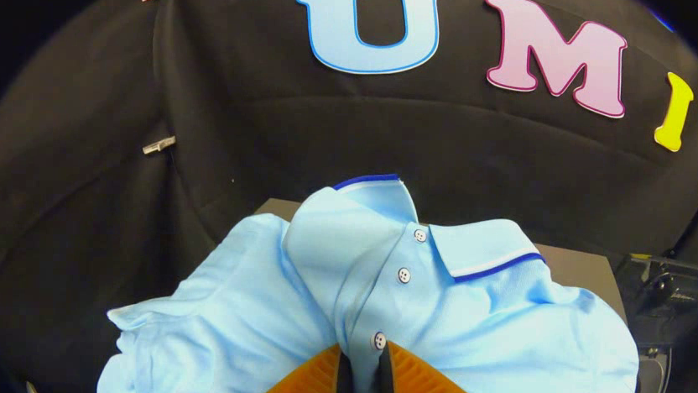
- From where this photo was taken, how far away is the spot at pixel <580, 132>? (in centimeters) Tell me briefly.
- Close to 49.2 centimetres.
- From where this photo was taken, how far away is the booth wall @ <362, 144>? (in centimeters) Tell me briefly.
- Close to 69.4 centimetres.
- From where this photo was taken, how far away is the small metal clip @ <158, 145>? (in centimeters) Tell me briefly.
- Close to 71.4 centimetres.
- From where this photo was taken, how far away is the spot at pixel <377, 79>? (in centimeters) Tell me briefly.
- Close to 58.9 centimetres.
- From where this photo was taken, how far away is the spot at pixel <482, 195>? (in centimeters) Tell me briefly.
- Close to 68.0 centimetres.
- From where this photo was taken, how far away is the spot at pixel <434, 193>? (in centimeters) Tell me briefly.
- Close to 72.1 centimetres.
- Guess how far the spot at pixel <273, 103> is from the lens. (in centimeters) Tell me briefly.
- About 67.9 centimetres.
